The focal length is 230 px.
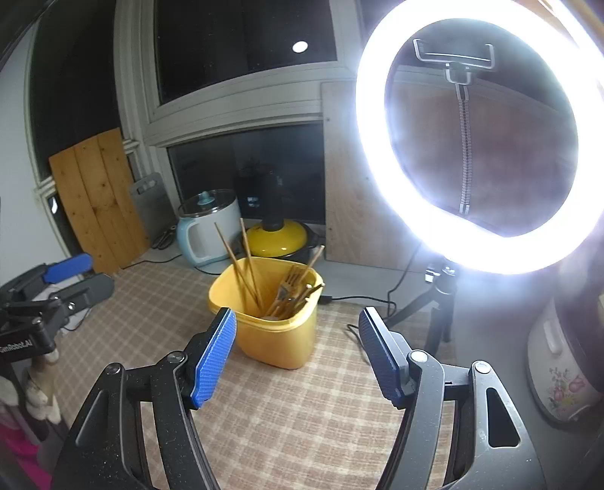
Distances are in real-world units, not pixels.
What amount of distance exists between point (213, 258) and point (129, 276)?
307 millimetres

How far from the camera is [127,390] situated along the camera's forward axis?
5.5cm

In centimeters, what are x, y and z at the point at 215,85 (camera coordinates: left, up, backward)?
(21.4, 43.0, -46.4)

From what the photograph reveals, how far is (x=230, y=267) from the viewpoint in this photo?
13.49 inches

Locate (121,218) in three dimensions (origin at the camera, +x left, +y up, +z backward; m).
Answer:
(0.577, 0.106, -0.596)

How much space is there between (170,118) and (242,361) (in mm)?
695

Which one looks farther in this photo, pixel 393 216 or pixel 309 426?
pixel 393 216

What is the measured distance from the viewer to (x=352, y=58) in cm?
34.7

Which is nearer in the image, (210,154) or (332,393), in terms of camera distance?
(332,393)

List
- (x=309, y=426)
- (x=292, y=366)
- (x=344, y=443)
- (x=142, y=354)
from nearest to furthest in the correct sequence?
(x=344, y=443), (x=309, y=426), (x=292, y=366), (x=142, y=354)

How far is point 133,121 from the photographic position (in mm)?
565

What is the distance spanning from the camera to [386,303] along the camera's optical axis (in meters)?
0.435

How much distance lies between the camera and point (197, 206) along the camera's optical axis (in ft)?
1.844

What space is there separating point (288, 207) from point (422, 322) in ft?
1.586

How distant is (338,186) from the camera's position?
1.560 feet

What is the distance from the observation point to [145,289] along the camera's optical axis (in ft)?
1.736

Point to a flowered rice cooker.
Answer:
[562,362]

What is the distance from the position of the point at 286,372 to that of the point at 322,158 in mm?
492
